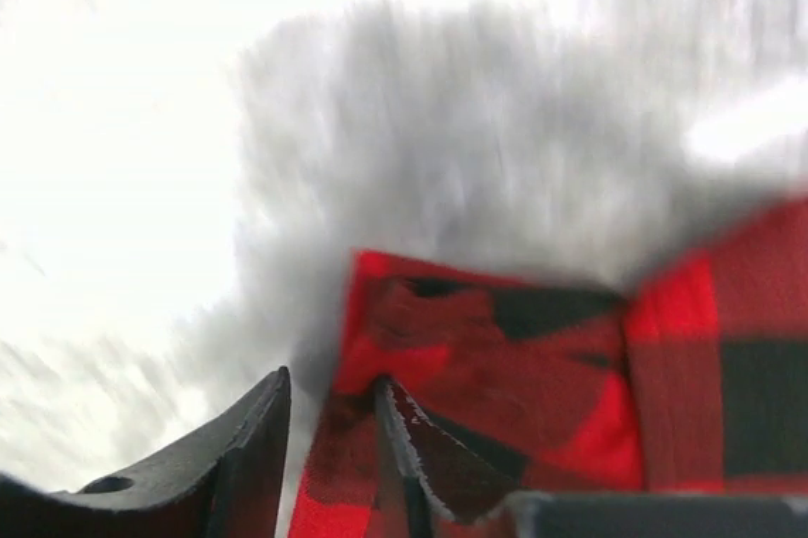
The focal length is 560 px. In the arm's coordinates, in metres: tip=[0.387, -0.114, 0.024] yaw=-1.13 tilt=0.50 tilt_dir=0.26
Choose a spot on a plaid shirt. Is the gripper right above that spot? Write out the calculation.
Plaid shirt: at (579, 390)
Where the gripper would land: (329, 368)
Gap right in the picture ≈ 0.070 m
Gap up in the picture ≈ -0.004 m
Picture right, in the arm's axes = (cos(yaw), sin(yaw)) = (cos(-1.13), sin(-1.13)) = (0.427, -0.904)
Picture up, in the arm's axes = (-sin(yaw), cos(yaw)) = (0.904, 0.427)
Move = gap right × picture right + gap up × picture up = 0.070 × (0.427, -0.904) + (-0.004) × (0.904, 0.427) = (0.026, -0.065) m
Goal = tip + move = (0.387, -0.114) + (0.026, -0.065) = (0.413, -0.179) m
Length of the move = √(0.026² + (-0.065)²) = 0.070 m
Lined up (within 0.02 m)? 0.070 ≥ 0.02, so no
